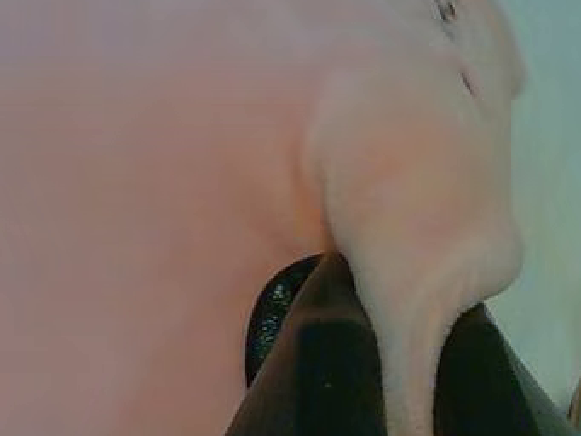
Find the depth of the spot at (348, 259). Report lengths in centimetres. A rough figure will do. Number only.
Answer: 8
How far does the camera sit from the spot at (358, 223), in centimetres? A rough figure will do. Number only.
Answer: 8
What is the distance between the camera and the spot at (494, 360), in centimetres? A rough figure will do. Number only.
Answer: 7
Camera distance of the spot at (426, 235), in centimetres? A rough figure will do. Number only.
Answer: 8
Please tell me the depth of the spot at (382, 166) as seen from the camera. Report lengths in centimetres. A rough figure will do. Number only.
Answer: 9
